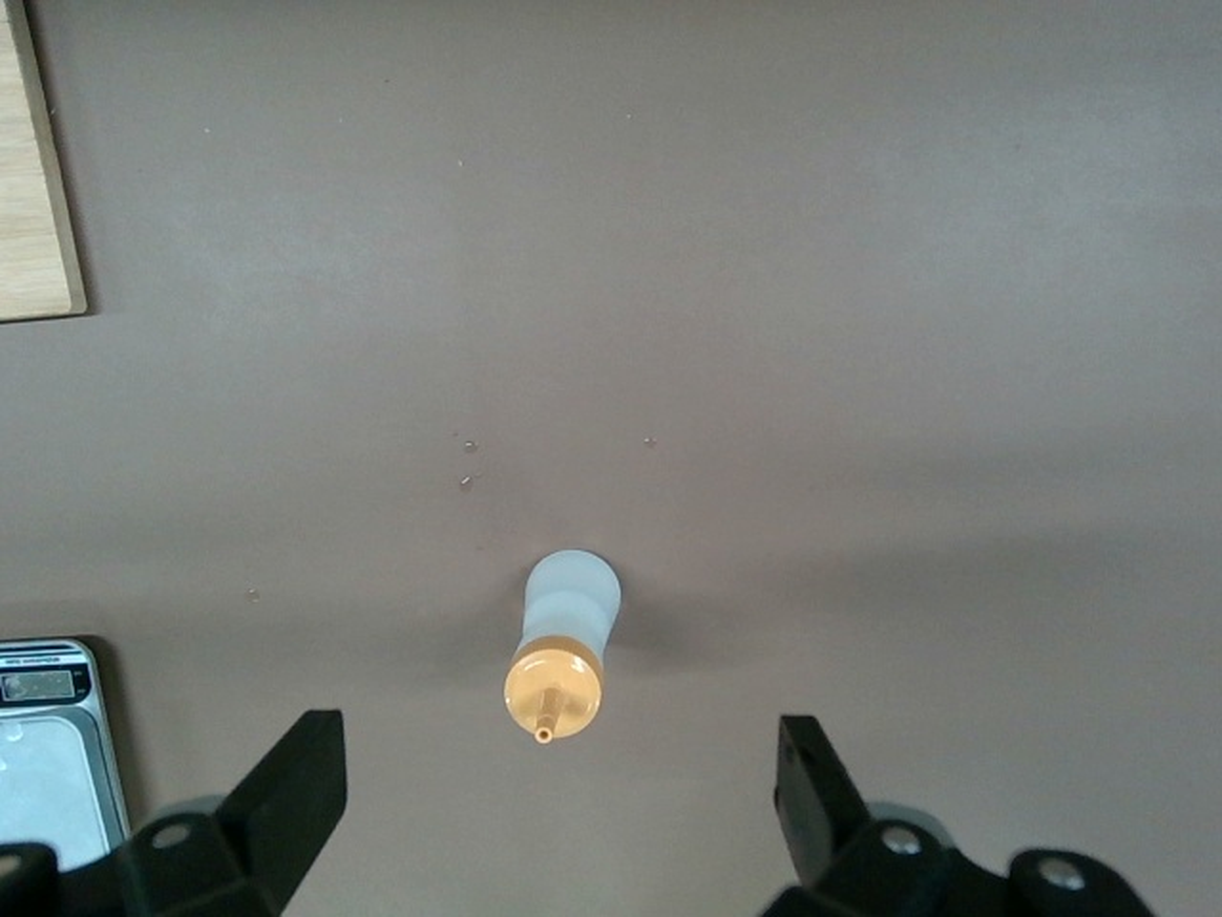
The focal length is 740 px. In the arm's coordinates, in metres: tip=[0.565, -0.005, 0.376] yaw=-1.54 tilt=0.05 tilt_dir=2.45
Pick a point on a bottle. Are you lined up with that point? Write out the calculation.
Bottle: pixel (564, 642)
Going straight down, the gripper lands at: (611, 465)
Error right in the image: about -0.023 m
Error up in the image: about -0.076 m
Image right, in the arm's axes = (cos(yaw), sin(yaw)) = (cos(-1.54), sin(-1.54)) = (0.031, -1.000)
Image up, in the arm's axes = (-sin(yaw), cos(yaw)) = (1.000, 0.031)
Move = error right * image right + error up * image up = -0.023 * (0.031, -1.000) + (-0.076) * (1.000, 0.031) = (-0.077, 0.021) m
Target = tip + move = (0.565, -0.005) + (-0.077, 0.021) = (0.488, 0.016) m
Length of the move = sqrt((-0.077)^2 + 0.021^2) = 0.080 m
Lined up (within 0.02 m)? 0.080 >= 0.02, so no
